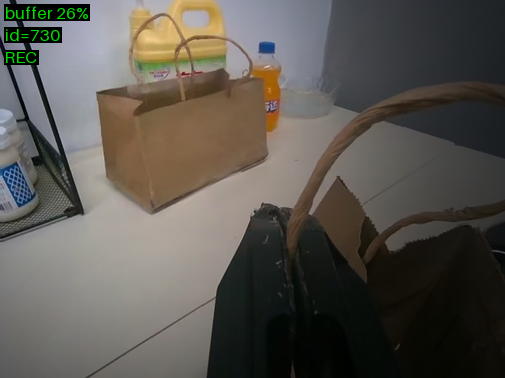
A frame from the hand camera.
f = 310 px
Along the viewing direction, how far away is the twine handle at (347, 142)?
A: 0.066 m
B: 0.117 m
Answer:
A
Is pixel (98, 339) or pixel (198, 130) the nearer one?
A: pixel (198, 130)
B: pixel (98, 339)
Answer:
B
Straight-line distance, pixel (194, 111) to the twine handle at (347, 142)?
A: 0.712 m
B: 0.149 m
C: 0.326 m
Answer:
C
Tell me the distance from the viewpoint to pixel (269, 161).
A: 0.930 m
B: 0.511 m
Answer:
B
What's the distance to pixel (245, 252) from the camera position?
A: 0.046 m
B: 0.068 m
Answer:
B
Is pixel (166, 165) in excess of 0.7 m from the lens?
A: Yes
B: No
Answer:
B
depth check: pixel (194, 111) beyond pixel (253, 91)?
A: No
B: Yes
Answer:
A
